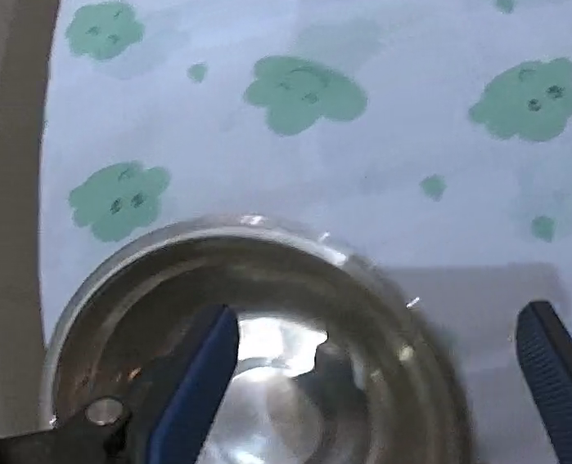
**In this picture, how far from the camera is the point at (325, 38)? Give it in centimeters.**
Around 27.0 cm

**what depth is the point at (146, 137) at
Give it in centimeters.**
Around 28.3 cm

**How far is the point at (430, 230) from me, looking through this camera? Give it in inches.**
Around 9.4 in

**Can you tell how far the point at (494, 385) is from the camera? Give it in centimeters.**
Around 21.7 cm

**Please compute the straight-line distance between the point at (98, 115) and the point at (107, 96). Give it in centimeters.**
Around 1.3 cm

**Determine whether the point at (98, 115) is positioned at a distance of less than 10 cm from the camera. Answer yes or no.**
No

